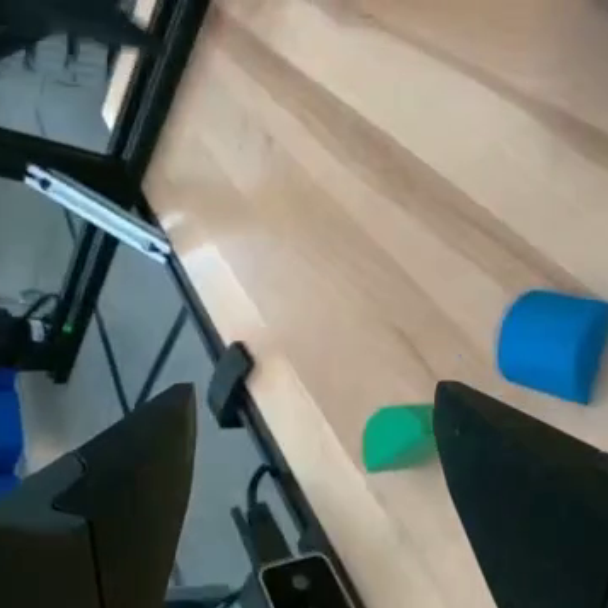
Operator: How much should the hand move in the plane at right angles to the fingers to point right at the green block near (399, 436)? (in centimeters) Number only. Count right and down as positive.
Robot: (4.8, 7.4)
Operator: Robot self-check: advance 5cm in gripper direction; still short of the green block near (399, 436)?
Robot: Yes.
